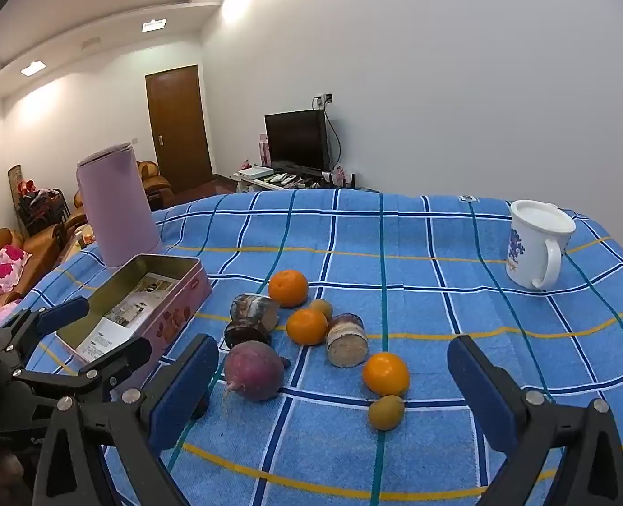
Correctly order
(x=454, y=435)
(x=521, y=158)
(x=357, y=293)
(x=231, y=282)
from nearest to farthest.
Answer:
(x=454, y=435) → (x=357, y=293) → (x=231, y=282) → (x=521, y=158)

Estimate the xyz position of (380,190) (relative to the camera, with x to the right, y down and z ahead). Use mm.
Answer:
(436, -397, 1699)

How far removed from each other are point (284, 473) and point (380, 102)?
67.26 inches

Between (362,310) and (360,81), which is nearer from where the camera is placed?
(362,310)

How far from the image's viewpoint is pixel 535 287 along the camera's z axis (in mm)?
264

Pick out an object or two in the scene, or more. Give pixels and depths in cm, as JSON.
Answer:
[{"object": "purple fruit", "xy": [255, 371], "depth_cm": 19.5}, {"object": "orange", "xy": [385, 373], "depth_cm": 19.6}]

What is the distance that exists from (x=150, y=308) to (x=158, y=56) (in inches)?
186.69

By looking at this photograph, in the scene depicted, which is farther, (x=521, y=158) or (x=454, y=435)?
(x=521, y=158)

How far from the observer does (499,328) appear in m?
0.228

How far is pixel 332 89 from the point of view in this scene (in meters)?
1.684

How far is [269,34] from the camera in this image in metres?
1.971

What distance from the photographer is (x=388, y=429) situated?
169 mm

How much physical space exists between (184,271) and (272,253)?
14.0 cm

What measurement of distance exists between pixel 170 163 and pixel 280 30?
2.926m

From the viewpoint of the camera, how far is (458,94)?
1042mm

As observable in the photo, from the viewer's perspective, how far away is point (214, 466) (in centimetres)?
15.4

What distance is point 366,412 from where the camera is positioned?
0.632ft

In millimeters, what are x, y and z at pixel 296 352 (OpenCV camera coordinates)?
(-16, 98, 259)
